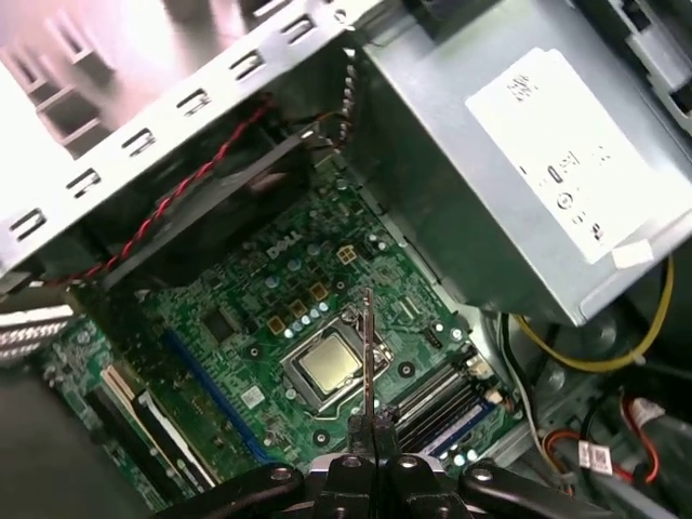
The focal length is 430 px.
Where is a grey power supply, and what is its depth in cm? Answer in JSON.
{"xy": [519, 162], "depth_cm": 16.2}
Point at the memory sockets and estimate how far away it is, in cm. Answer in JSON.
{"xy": [438, 395], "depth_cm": 29.4}
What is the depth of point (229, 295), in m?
0.293
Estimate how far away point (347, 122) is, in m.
0.230
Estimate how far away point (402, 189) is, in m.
0.238
